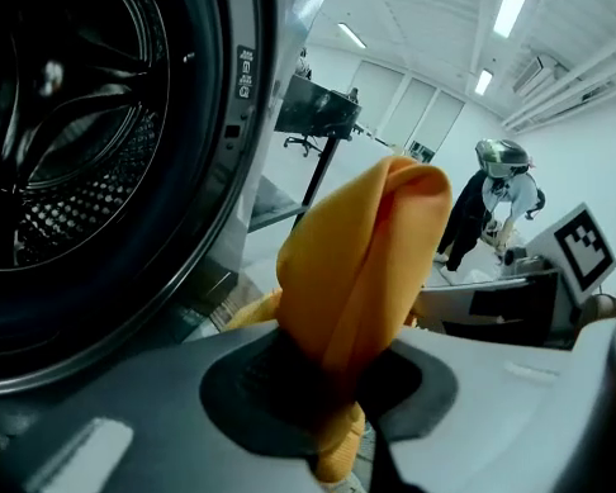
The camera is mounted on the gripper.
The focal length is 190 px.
does the camera sit more than 4000 mm from the point at (378, 148)
Write 1 for yes and 0 for no. Answer: 0
quick q: the point at (147, 235) farther from cam than the point at (199, 203)? Write 1 for yes and 0 for no. Answer: 0
Can you estimate how far the point at (293, 204) is from the point at (441, 67)? Report lengths in mm. Answer: 4662 mm.
Can you see whether the point at (482, 89) or the point at (441, 67) is farther from the camera? Answer: The point at (441, 67).
Camera-to-point at (237, 249) range? Report lengths in mm. Answer: 400 mm.
